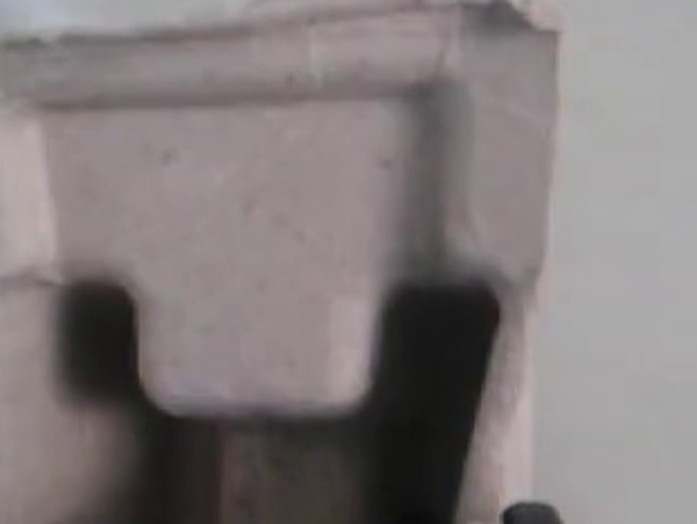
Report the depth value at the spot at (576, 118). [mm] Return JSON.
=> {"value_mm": 499}
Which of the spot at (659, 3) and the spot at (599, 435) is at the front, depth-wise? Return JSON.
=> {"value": "spot at (599, 435)"}
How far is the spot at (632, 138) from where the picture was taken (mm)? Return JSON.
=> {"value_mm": 481}
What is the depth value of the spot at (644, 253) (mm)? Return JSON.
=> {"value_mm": 454}
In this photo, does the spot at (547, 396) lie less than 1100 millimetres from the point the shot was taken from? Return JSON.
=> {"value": true}
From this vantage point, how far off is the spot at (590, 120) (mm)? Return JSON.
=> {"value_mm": 495}
